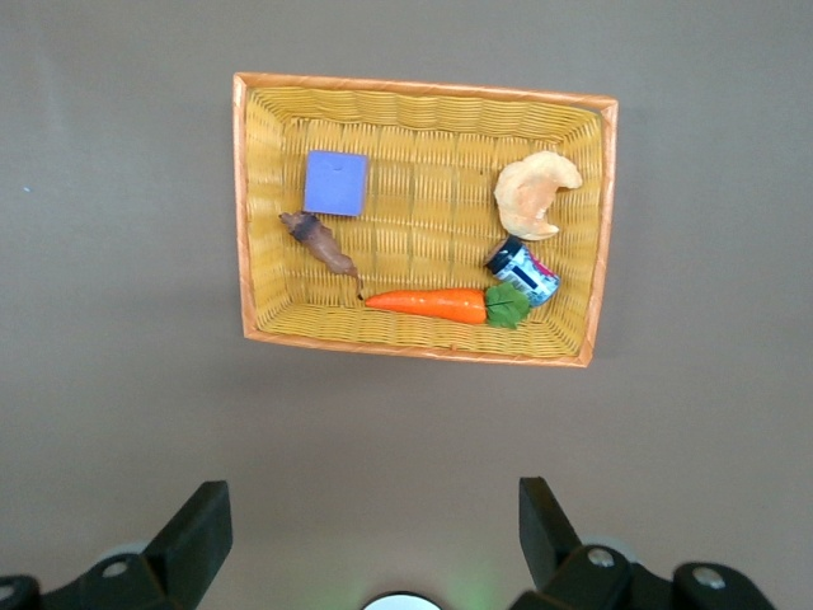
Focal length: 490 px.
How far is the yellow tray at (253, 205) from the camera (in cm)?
52.3
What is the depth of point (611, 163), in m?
0.508
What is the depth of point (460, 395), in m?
0.619
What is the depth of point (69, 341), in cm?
62.7
